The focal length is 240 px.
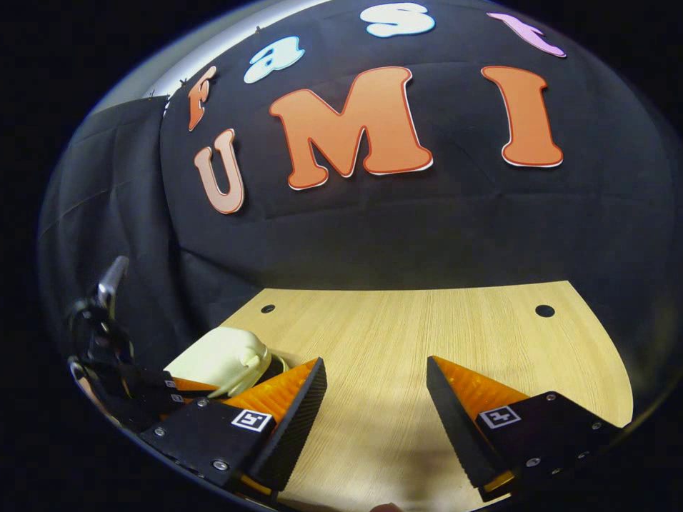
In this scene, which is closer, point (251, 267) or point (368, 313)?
point (368, 313)

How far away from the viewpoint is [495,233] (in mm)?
456

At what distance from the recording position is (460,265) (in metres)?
0.54

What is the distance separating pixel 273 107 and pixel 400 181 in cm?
42.6

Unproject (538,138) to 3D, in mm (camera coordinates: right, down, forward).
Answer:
(402, -298, 286)

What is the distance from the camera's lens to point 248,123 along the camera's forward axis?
53.5 cm

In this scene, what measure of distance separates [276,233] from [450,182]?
519mm

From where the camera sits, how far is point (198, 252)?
2.912ft

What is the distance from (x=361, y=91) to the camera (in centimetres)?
39.1

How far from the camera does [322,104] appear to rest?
0.44 meters

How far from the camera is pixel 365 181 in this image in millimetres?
510

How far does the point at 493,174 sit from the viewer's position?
1.264 ft

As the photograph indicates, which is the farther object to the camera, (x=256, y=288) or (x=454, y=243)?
(x=256, y=288)

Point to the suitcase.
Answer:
[223, 355]

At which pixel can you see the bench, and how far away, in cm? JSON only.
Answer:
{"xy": [411, 335], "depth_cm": 47.9}

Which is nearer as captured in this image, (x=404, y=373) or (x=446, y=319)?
(x=404, y=373)

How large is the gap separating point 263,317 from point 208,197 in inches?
20.76

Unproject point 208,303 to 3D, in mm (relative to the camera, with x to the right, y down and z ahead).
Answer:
(-664, 250, 972)

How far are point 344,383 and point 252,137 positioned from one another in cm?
74.4
